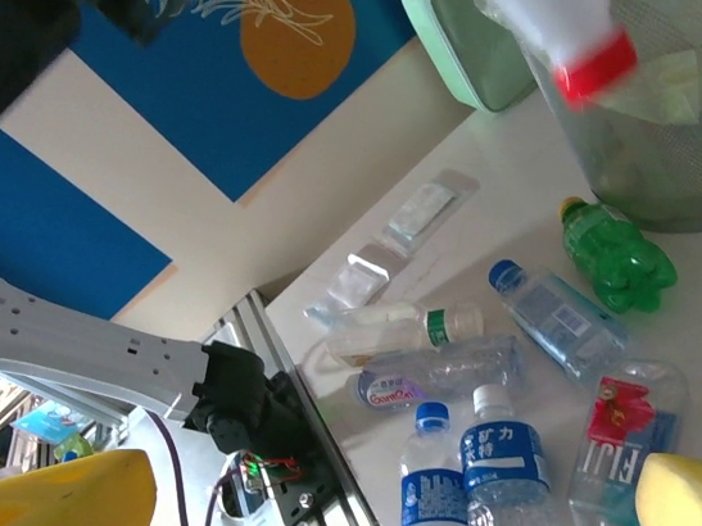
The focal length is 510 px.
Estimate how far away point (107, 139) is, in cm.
62.7
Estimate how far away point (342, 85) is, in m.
0.723
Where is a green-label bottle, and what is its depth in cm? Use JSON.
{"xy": [626, 267], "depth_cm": 39.8}
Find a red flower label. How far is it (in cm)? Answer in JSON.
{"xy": [620, 412], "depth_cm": 34.6}
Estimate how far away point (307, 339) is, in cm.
66.9
